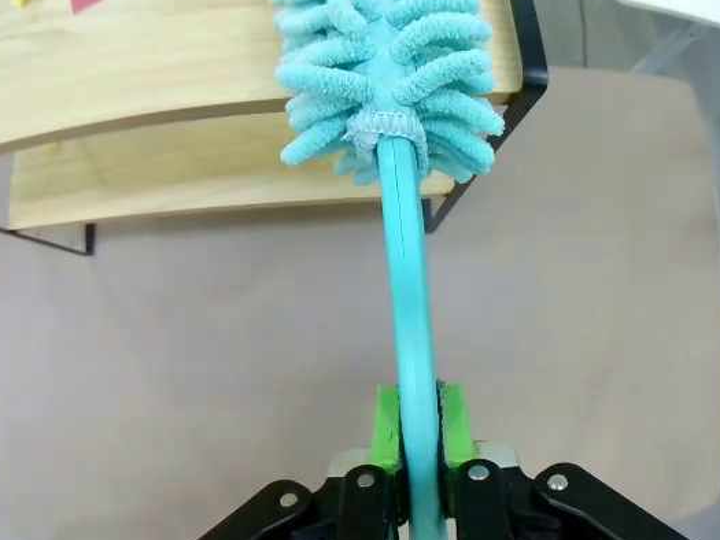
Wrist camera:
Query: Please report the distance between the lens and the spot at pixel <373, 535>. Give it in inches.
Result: 3.5 in from the camera.
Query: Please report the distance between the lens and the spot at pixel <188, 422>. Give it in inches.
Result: 20.4 in from the camera.
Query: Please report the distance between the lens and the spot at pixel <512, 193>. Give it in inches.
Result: 21.4 in from the camera.
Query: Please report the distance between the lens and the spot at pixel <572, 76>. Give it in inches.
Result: 22.0 in from the camera.
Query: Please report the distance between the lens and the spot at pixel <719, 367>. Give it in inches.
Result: 20.8 in from the camera.
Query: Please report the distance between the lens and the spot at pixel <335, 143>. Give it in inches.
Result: 5.3 in from the camera.
